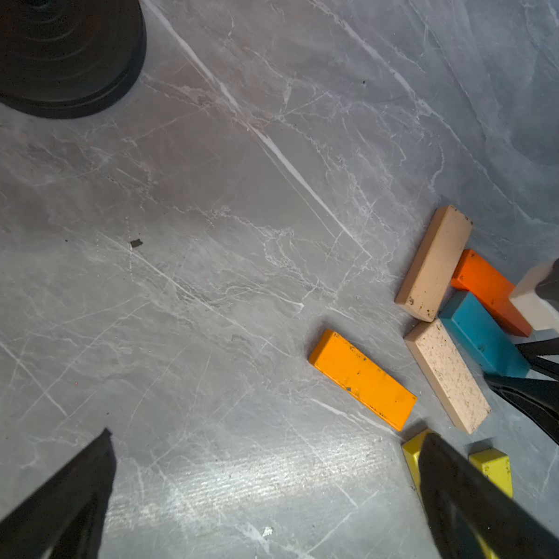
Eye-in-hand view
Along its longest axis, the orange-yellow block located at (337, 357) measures 8.8 cm.
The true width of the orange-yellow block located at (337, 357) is 2.7 cm.
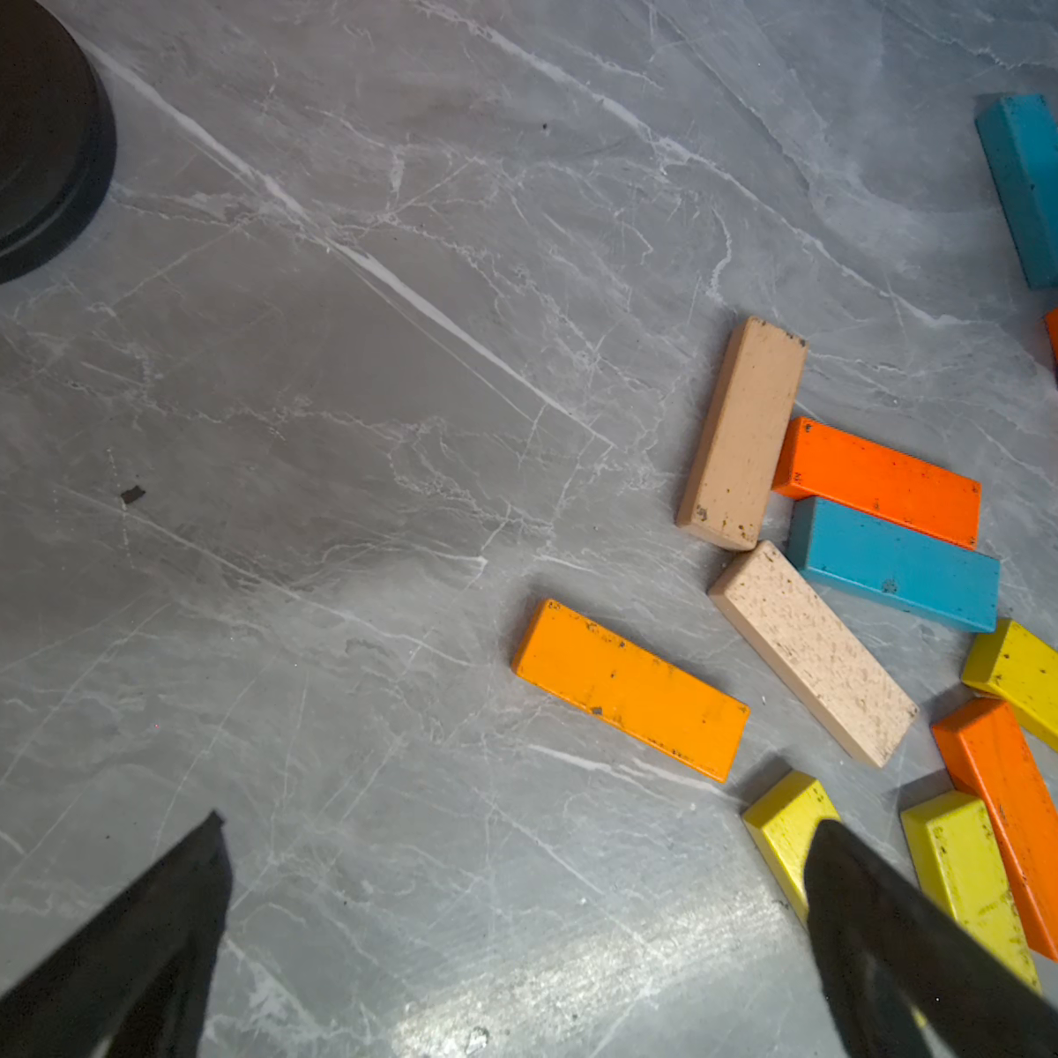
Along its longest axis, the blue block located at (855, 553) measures 9.2 cm.
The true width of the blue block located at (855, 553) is 3.1 cm.
